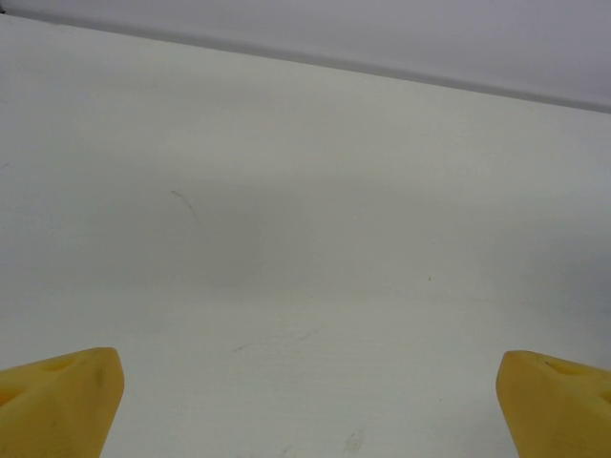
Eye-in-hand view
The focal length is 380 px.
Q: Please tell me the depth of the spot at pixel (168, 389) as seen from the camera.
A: I'd say 24.8 centimetres.
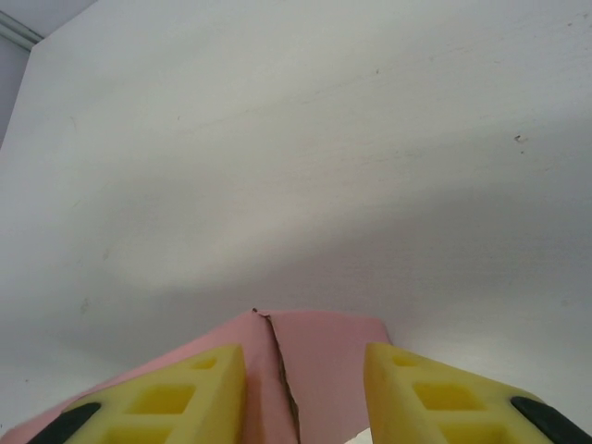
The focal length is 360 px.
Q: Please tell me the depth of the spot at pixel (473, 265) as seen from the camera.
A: I'd say 17.1 centimetres.
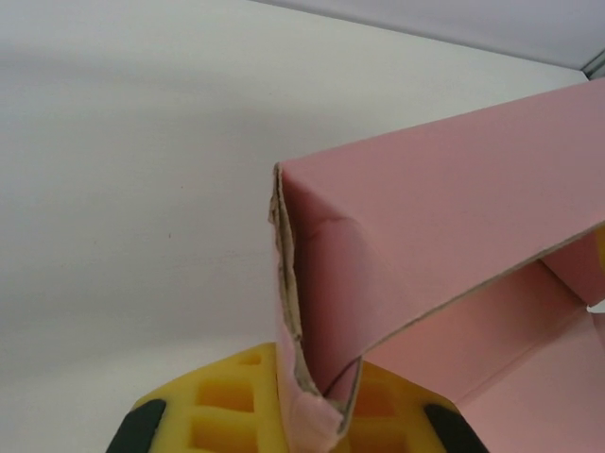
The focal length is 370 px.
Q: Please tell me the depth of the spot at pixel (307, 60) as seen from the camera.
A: I'd say 35.2 centimetres.
